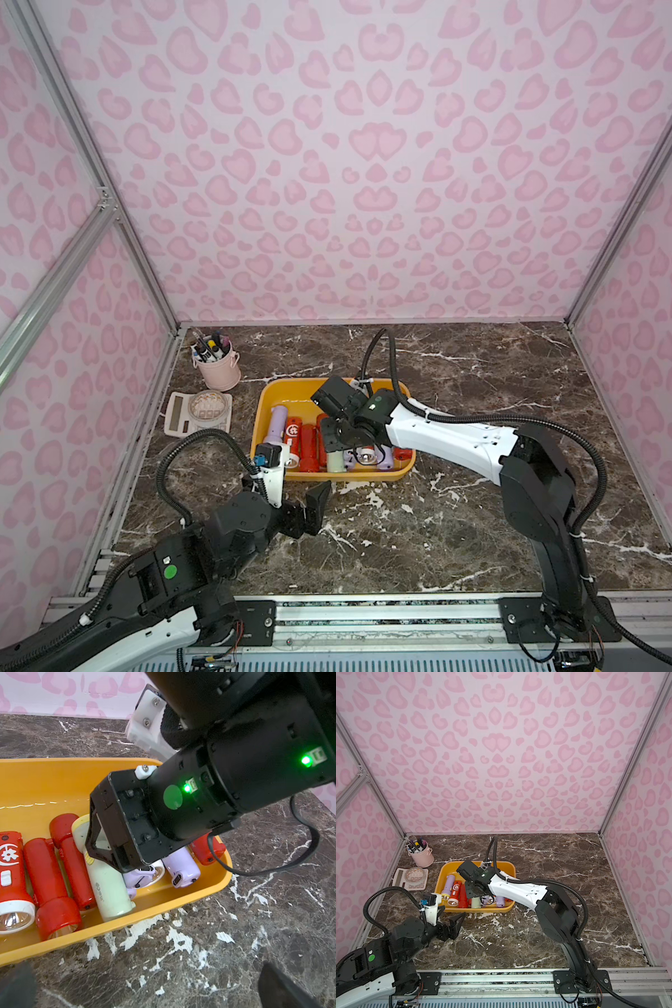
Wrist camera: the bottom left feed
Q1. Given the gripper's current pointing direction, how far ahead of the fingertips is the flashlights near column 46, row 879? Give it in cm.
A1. 16.1cm or so.

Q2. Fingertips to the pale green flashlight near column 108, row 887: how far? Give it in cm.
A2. My estimate: 16.2cm.

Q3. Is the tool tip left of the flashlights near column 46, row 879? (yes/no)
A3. No

